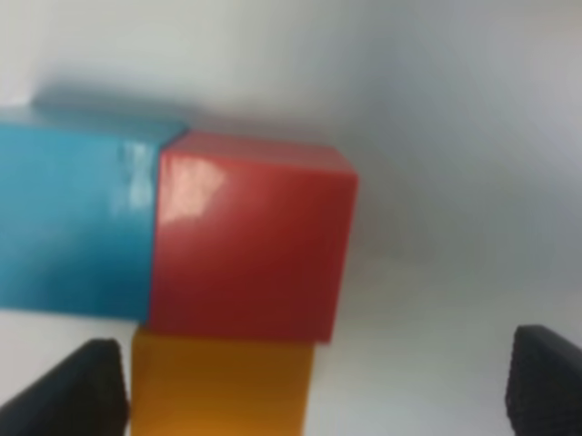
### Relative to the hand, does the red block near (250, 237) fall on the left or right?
left

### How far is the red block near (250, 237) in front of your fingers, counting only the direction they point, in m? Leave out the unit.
0.008

